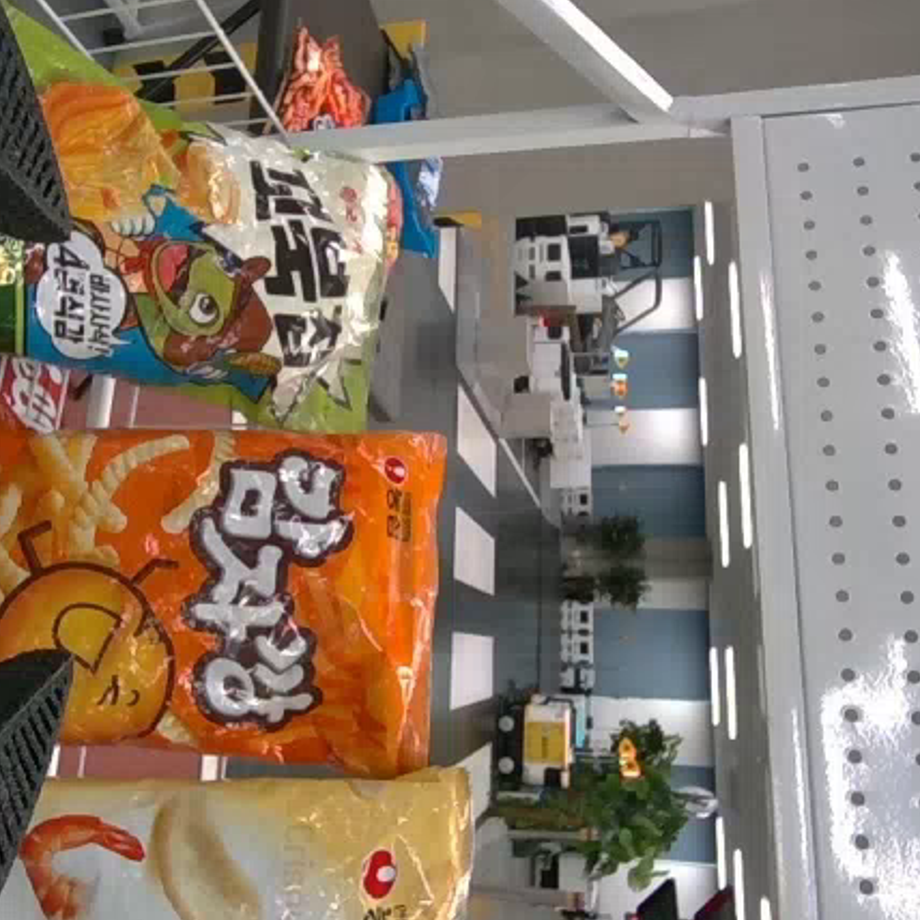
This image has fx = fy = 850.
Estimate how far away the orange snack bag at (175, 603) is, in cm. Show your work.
Actual size: about 13.4 cm
Edges: (158, 742), (197, 431)
Apparent size = sqrt((197 - 158)^2 + (742 - 431)^2) = 313 px
Distance = focal length * actual size / apparent size = 850 * 13.4 / 313 = 36.4 cm
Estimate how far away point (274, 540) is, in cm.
36.9
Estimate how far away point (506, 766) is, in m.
6.307
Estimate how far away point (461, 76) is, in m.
2.034
